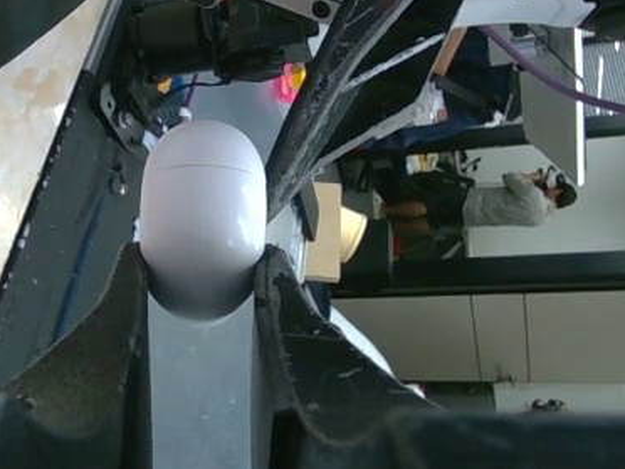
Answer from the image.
Range to pixel 199,54?
Answer:
Somewhere near 550mm.
Looking at this photo, what's the depth of pixel 93,205?
Answer:
Pixel 93,205 sits about 501mm away.
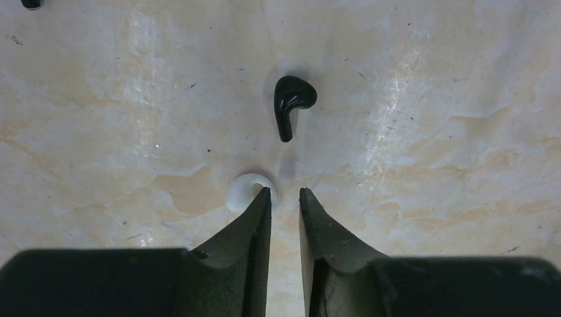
Range to pixel 479,114?
Answer:
Somewhere near 148mm.
Looking at this photo, what's the depth of pixel 210,120?
Answer:
Pixel 210,120 sits about 150mm away.
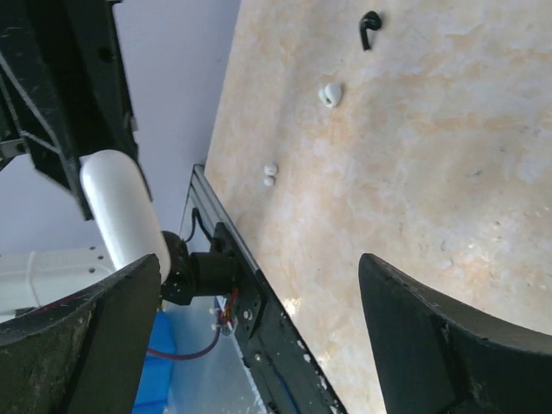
Range to pixel 485,349?
Answer:
Somewhere near 65mm.
Looking at this photo, what's the depth of pixel 63,48?
Answer:
Pixel 63,48 sits about 199mm away.
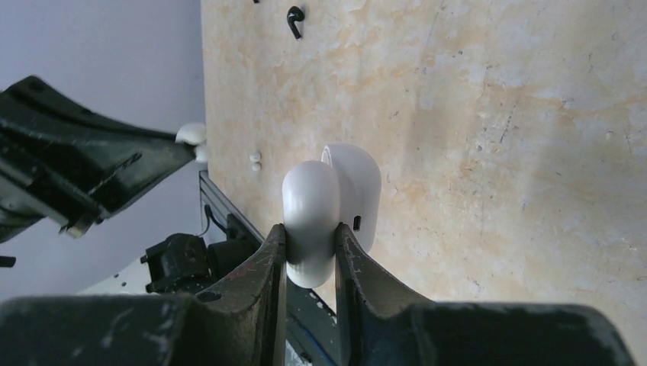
Range to pixel 280,99?
Answer:
Somewhere near 405mm.
Looking at this photo, what's the depth of pixel 403,99?
Answer:
Pixel 403,99 sits about 246mm away.
